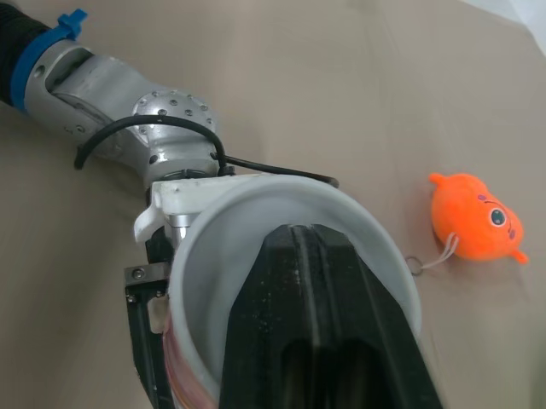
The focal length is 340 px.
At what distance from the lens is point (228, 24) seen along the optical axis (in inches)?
14.70

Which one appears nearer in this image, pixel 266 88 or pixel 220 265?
pixel 220 265

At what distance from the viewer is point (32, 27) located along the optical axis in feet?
0.663

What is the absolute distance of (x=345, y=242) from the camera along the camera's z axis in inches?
2.95

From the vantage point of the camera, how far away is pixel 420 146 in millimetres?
381

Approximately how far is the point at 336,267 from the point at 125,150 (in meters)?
0.199

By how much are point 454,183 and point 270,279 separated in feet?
1.002

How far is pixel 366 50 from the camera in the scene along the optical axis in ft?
1.448

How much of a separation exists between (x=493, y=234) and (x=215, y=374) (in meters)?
0.286

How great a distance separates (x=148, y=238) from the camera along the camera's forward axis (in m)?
0.193

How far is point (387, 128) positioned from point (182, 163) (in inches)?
10.16

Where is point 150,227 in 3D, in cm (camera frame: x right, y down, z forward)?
(-6.9, 1.2, 18.7)

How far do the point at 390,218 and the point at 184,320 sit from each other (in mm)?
272

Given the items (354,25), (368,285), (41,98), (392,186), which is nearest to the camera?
(368,285)

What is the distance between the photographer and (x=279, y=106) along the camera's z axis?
336 millimetres

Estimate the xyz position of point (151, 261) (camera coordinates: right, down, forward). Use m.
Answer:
(-0.069, 0.031, 0.188)

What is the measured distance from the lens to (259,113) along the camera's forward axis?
0.323m

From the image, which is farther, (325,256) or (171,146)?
(171,146)

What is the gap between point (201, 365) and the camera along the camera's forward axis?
2.78 inches

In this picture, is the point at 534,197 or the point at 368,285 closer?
the point at 368,285

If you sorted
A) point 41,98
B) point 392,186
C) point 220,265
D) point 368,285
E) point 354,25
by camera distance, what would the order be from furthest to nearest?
point 354,25
point 392,186
point 41,98
point 220,265
point 368,285

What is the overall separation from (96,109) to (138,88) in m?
0.031

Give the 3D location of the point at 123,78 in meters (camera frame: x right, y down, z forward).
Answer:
(-0.101, -0.085, 0.222)
